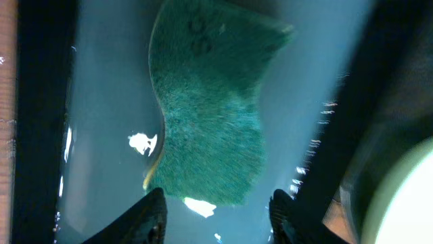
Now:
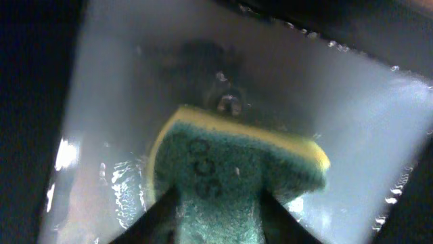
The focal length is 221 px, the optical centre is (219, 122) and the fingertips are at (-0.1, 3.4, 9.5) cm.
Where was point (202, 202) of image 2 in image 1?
[196, 59]
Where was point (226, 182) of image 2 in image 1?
[214, 38]
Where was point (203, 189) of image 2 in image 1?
[196, 46]
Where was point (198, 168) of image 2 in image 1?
[192, 27]
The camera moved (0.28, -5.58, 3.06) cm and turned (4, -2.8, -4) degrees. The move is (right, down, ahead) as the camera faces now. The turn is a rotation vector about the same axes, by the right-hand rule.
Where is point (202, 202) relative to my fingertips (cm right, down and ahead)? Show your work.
Match in image 1: (196, 59)
Lens distortion: small
Corrected for the turn = (196, 59) rotated by (-4, 2.8, 4) degrees = (211, 75)
Disparity in y = 75 - 202 = -127 px
Pixels from centre = 75 - 122 = -47 px
Depth = (focal length * move down - pixels from centre * move ahead) / disparity = (221 * (-5.58) - (-47) * 3.06) / (-127) = (-1233.18 - (-143.82)) / (-127) = -1089.36 / (-127) = 8.6 cm
Right of the camera = (x - centre x) * depth / focal length = (202 - 219) * 8.6 / 221 = -0.7 cm
Down from the camera = (y - centre y) * depth / focal length = (202 - 122) * 8.6 / 221 = 3.1 cm
Offset = (right, down, depth) - fingertips = (-0.7, 3.1, 8.6) - (-0.1, 3.4, 9.5) = (-0.6, -0.3, -0.9) cm
Between the fingers? yes
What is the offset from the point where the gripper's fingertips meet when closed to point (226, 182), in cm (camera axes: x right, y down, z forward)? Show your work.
Match in image 1: (214, 38)
Lens distortion: small
Corrected for the turn = (214, 38) rotated by (-4, 2.8, 4) degrees = (230, 55)
Disparity in y = 55 - 182 = -127 px
Pixels from centre = 55 - 122 = -67 px
Depth = (focal length * move down - pixels from centre * move ahead) / disparity = (221 * (-5.58) - (-67) * 3.06) / (-127) = (-1233.18 - (-205.02)) / (-127) = -1028.16 / (-127) = 8.1 cm
Right of the camera = (x - centre x) * depth / focal length = (226 - 219) * 8.1 / 221 = 0.3 cm
Down from the camera = (y - centre y) * depth / focal length = (182 - 122) * 8.1 / 221 = 2.2 cm
Offset = (right, down, depth) - fingertips = (0.3, 2.2, 8.1) - (-0.1, 3.4, 9.5) = (0.4, -1.2, -1.4) cm
Between the fingers? maybe
